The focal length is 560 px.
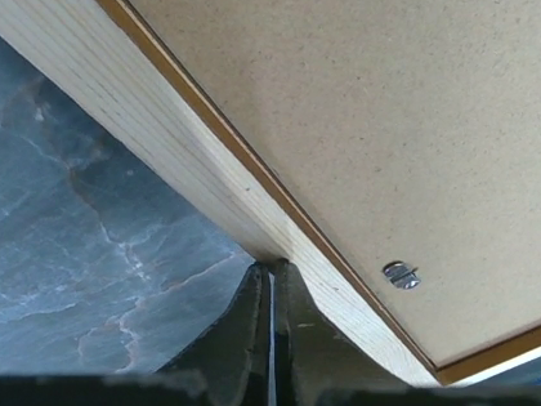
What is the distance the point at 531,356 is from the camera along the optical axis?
261 millimetres

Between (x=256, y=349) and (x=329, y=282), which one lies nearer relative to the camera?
(x=256, y=349)

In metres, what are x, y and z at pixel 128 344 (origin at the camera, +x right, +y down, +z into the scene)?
(-0.052, 0.052, 0.204)

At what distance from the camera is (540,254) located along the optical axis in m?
0.209

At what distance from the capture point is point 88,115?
12.1 centimetres

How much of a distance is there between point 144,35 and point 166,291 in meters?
0.098

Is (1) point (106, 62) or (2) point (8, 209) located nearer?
(1) point (106, 62)

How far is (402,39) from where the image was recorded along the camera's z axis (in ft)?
0.403

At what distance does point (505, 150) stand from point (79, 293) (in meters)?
0.134

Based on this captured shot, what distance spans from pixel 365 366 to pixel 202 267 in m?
0.103

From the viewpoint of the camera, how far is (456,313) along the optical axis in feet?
0.761

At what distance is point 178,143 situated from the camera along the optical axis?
0.402 feet

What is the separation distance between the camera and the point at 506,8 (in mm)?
122

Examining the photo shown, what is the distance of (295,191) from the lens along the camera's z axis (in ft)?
0.510

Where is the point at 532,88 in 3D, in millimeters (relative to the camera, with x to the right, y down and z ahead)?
(68, -30, 142)

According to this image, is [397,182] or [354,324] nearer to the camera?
[397,182]

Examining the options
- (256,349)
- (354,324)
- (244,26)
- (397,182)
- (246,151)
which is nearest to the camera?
(256,349)

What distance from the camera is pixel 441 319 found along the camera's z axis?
0.234 m

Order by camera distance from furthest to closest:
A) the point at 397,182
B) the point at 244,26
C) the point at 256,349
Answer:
the point at 397,182 → the point at 244,26 → the point at 256,349

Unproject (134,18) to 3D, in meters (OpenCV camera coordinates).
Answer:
(-0.026, -0.035, 0.106)

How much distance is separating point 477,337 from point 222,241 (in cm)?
14.8

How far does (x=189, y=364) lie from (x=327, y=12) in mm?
74

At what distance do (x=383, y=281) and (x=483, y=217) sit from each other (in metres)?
0.042
